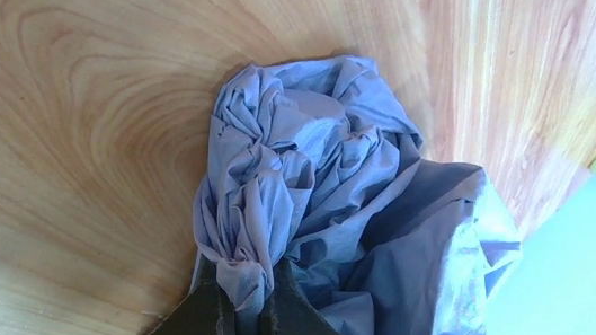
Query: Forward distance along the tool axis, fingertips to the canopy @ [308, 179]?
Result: 1.0 centimeters
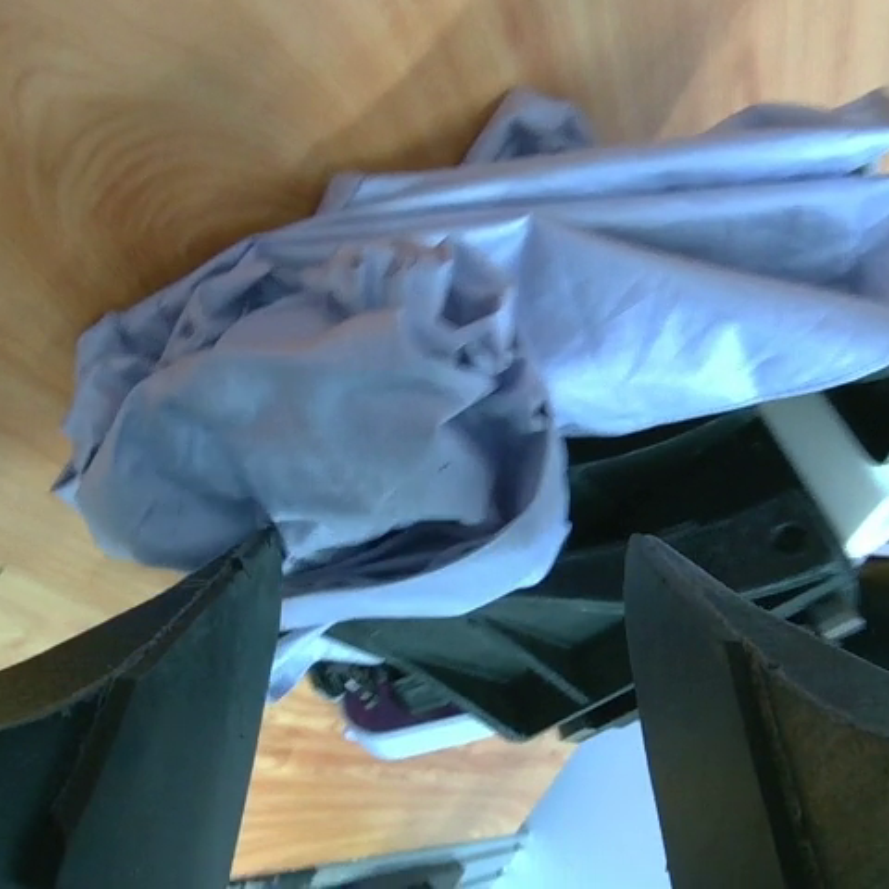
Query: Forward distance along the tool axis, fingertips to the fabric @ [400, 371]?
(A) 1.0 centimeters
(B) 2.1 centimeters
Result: B
